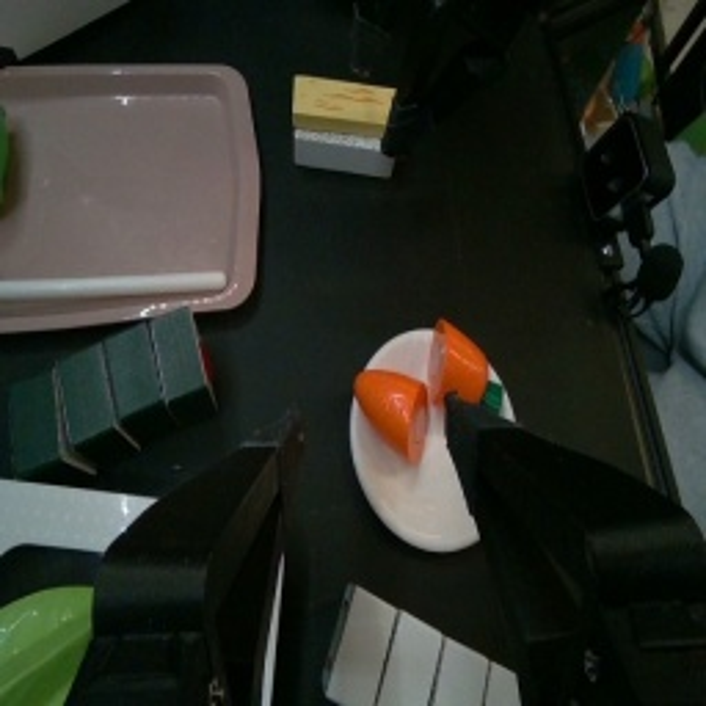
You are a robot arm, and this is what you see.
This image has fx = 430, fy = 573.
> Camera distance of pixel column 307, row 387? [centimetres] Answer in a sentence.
In this image, the depth of pixel column 307, row 387 is roughly 26.1 cm.
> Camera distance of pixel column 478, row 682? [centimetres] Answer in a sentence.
The z-distance from the camera to pixel column 478, row 682 is 19.1 cm.
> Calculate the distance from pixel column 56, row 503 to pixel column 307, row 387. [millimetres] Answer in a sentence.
The distance from pixel column 56, row 503 to pixel column 307, row 387 is 131 mm.
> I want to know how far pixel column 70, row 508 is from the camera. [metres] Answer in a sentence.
In this image, the depth of pixel column 70, row 508 is roughly 0.195 m.
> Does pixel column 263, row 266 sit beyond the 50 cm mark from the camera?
no
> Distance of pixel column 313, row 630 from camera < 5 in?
no
